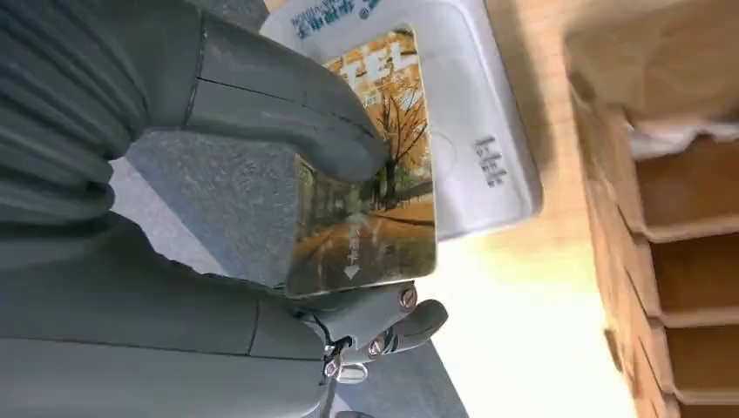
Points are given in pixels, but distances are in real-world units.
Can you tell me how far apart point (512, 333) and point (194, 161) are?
3.967ft

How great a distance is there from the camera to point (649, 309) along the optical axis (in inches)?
4.05

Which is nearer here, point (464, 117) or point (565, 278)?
point (464, 117)

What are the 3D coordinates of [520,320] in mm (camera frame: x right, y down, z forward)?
(98, 71, 245)

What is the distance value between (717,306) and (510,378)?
0.212 meters

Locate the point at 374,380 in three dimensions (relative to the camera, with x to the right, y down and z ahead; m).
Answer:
(0.020, 0.858, 1.901)

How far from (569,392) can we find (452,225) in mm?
213

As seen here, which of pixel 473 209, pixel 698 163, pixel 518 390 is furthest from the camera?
pixel 518 390

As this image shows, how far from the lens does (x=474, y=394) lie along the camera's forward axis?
12.25 inches

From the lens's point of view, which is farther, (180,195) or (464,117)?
(180,195)

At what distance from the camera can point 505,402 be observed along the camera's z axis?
1.014ft

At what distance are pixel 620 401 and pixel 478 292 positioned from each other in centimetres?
15.9

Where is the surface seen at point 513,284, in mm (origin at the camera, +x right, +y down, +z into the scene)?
(86, 44, 226)

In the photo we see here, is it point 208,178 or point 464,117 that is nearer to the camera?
point 464,117

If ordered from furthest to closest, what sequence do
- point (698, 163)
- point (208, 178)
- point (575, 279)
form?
point (208, 178) → point (575, 279) → point (698, 163)

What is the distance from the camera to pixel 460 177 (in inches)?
5.86

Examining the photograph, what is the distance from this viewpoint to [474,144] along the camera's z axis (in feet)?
0.458

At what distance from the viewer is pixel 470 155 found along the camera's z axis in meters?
0.142

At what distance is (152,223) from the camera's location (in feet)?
4.789

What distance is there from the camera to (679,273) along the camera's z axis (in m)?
0.111

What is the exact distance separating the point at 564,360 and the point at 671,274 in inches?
7.07

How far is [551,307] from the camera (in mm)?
233

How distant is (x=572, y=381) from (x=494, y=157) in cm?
22.4
